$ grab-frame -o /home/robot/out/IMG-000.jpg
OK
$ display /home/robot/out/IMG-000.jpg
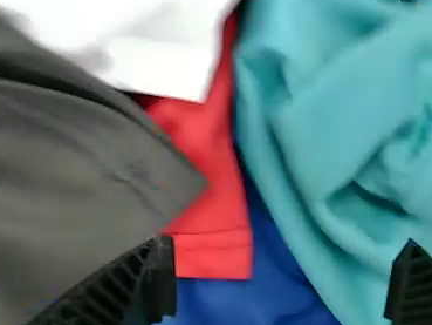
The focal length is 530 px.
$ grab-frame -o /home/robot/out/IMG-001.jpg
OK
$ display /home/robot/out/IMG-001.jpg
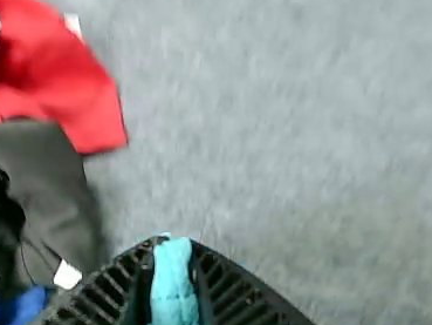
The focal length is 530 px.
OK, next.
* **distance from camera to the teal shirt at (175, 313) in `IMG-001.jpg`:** 121mm.
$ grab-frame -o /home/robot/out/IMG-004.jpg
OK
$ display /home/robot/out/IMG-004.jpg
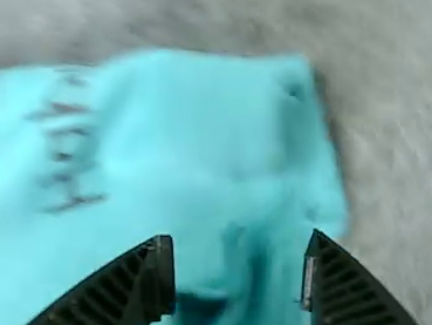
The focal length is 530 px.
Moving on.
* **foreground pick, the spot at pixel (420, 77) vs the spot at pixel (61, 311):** The spot at pixel (61, 311).
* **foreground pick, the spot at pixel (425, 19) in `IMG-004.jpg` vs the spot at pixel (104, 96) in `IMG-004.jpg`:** The spot at pixel (104, 96) in `IMG-004.jpg`.
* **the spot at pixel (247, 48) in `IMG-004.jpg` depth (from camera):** 195mm.
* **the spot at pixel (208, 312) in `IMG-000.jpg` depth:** 222mm.
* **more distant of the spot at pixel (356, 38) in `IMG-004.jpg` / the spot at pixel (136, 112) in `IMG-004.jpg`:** The spot at pixel (356, 38) in `IMG-004.jpg`.
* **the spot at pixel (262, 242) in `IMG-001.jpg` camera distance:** 386mm.
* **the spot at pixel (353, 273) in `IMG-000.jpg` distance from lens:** 217mm.
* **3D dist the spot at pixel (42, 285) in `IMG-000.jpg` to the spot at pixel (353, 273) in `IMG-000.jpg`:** 124mm.
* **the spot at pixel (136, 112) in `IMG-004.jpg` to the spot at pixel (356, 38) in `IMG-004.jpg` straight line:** 89mm.
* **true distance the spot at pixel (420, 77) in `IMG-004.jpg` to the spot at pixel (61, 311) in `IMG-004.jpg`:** 164mm.
